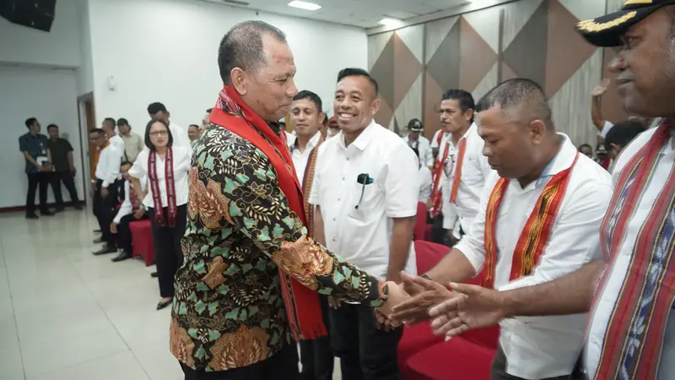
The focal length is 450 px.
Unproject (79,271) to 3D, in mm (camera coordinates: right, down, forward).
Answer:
(-2833, 895, 4895)

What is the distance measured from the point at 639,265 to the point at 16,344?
151 inches

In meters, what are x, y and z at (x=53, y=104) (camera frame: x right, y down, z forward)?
(-5.75, -1.73, 9.02)

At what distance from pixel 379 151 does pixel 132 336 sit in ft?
8.13

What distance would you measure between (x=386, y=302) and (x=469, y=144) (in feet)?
7.17

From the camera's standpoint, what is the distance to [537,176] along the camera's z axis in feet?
4.55

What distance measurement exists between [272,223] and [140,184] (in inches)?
145

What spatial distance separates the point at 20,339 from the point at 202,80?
6094 mm

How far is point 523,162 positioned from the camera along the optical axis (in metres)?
1.37

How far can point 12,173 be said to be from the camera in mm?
8727

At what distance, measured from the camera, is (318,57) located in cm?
983

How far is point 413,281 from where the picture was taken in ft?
4.78

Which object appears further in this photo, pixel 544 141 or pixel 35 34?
pixel 35 34

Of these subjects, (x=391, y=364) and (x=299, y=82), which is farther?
(x=299, y=82)

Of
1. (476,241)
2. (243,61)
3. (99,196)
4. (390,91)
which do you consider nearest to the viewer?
(243,61)

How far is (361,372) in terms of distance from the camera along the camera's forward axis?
218 centimetres

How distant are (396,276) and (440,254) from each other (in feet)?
1.86

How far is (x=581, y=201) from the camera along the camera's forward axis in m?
1.24

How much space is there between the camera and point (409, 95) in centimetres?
995

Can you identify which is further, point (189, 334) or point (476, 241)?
point (476, 241)

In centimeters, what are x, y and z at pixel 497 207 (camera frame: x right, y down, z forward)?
(53, 6, 149)

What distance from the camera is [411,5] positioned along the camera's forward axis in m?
8.58

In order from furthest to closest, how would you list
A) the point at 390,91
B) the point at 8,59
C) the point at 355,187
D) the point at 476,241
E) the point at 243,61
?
the point at 390,91 > the point at 8,59 > the point at 355,187 > the point at 476,241 > the point at 243,61
